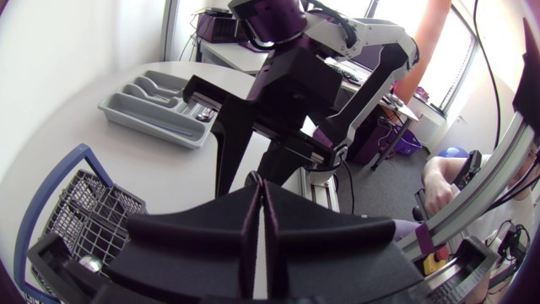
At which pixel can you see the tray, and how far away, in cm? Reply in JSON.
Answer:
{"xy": [160, 106], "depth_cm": 48.1}

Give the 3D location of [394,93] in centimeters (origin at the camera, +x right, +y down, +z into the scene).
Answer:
(151.5, -51.0, 176.9)

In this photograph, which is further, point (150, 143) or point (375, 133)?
point (375, 133)

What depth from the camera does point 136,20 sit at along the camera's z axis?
72.1 centimetres

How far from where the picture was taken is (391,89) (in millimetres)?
1551

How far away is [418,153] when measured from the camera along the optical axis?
8.062 feet

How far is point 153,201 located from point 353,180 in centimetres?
167.0

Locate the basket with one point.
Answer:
[80,210]

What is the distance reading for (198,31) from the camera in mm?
1233

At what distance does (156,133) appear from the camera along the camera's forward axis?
1.450 ft

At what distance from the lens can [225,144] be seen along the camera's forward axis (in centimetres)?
14.8

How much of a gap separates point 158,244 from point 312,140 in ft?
0.538

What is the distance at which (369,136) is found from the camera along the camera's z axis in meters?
1.530

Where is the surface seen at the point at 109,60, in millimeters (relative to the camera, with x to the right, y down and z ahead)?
(-742, -376, 652)

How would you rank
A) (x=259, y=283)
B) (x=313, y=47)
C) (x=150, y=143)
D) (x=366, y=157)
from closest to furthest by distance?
(x=313, y=47) < (x=259, y=283) < (x=150, y=143) < (x=366, y=157)

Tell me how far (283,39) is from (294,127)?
3.34 inches

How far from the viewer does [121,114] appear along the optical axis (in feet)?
1.335

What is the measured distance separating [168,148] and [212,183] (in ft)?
0.504

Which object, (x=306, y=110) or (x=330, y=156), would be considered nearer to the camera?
(x=306, y=110)
